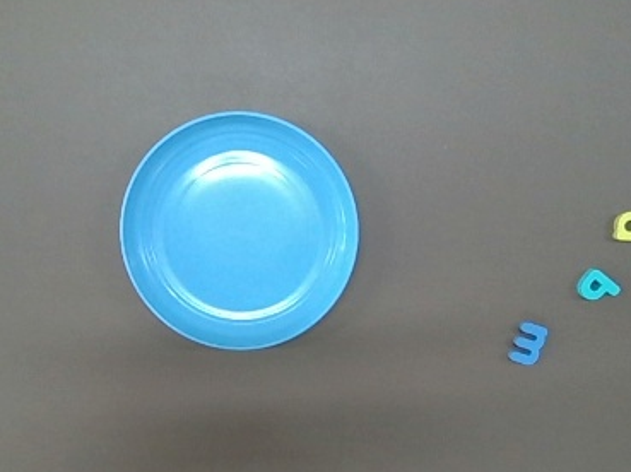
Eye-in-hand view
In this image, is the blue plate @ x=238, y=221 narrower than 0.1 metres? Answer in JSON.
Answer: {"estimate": false}
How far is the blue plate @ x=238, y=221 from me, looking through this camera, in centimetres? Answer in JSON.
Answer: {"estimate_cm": 56.6}
